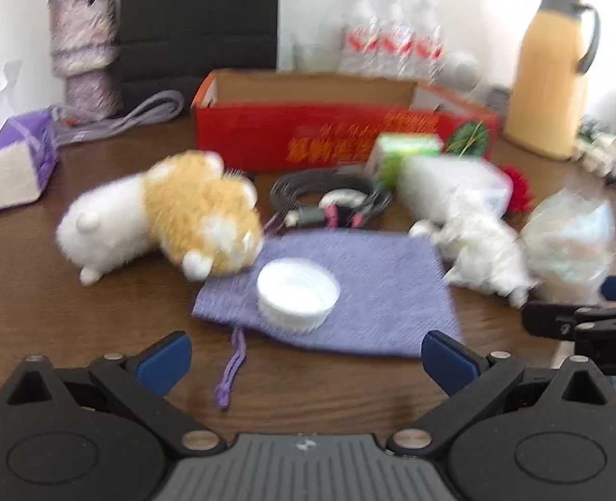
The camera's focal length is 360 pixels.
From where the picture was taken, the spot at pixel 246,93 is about 0.50 m away.
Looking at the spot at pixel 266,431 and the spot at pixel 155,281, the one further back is the spot at pixel 155,281.
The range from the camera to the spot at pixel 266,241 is 0.23 m.
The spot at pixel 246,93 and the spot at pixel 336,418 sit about 0.48 m from each other.
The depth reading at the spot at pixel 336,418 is 0.15 m.
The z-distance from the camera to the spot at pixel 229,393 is 0.15 m.
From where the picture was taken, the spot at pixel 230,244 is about 0.18 m away.
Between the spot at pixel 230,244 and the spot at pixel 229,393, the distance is 0.07 m.
